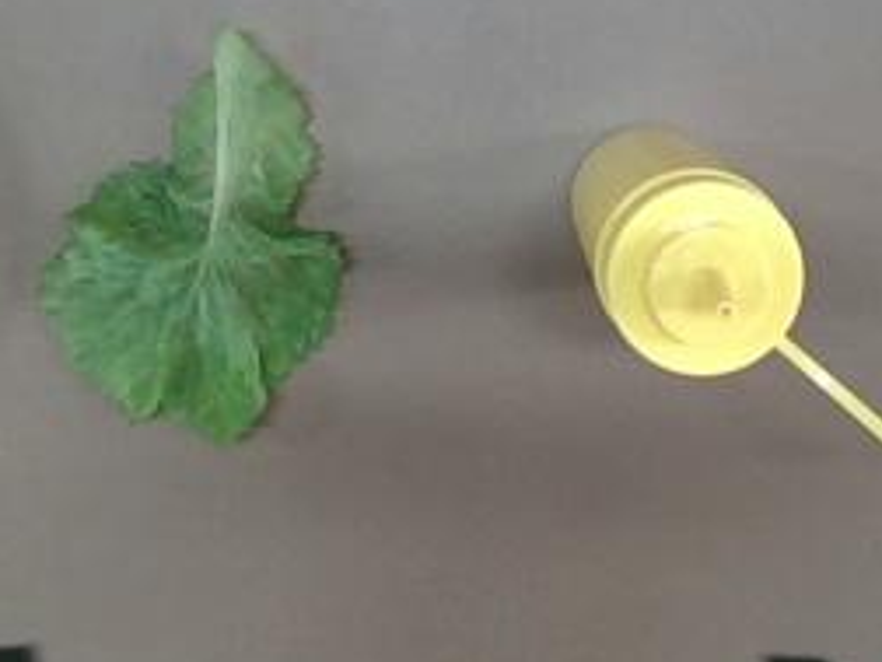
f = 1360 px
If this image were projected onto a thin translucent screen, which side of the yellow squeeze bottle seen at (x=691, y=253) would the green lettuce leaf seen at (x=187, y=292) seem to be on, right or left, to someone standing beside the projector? left
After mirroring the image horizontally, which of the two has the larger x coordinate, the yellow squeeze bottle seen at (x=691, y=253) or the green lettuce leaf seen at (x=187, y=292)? the green lettuce leaf
